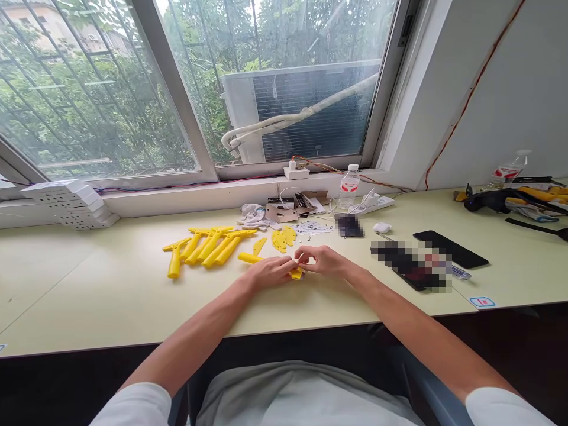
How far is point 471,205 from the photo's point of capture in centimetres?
71.4

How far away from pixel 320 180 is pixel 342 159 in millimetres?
194

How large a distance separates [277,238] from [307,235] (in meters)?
0.102

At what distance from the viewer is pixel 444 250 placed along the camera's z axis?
1.822 feet

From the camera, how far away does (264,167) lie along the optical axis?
82.6 centimetres

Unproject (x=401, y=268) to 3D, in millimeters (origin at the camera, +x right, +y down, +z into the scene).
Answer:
(287, 183, 482)

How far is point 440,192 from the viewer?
88.9 cm

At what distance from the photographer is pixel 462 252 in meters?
0.542

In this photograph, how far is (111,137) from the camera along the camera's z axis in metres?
1.232

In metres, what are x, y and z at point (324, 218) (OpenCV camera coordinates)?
(0.150, 0.027, 0.714)

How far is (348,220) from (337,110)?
1.820ft

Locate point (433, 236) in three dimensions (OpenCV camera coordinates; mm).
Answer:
(448, 96, 599)

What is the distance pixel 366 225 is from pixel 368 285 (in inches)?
12.24

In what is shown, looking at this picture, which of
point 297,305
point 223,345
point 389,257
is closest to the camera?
point 297,305

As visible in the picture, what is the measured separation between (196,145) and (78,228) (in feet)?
2.264

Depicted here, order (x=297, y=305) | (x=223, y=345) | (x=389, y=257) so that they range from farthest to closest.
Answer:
1. (x=223, y=345)
2. (x=389, y=257)
3. (x=297, y=305)

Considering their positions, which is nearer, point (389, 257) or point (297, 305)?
point (297, 305)

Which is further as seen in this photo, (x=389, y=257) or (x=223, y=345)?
(x=223, y=345)

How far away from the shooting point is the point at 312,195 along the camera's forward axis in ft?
2.625

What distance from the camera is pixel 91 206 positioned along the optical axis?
671 millimetres

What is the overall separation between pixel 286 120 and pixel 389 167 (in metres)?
0.488

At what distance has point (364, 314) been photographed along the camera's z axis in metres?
0.380
